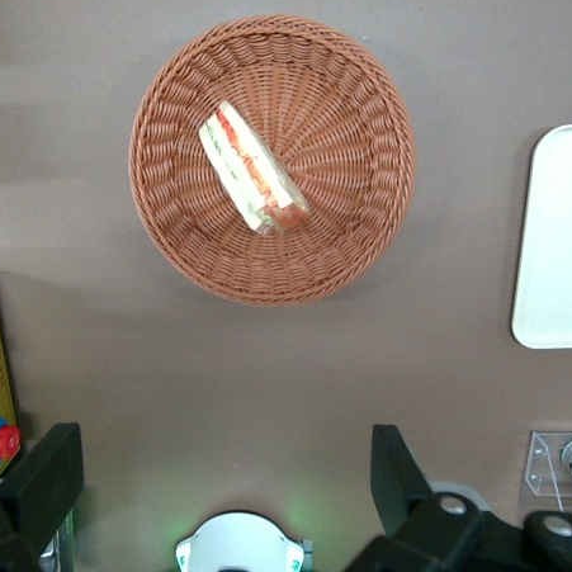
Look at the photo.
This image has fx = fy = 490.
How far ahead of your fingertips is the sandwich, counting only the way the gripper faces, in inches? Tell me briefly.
12.5 inches from the fingertips.

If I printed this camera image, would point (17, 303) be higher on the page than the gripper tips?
Yes.

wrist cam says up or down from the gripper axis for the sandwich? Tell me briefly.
Go up to aim at the sandwich.

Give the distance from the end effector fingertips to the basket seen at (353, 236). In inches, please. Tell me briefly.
About 16.5 inches from the basket.

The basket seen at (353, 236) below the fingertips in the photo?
No.

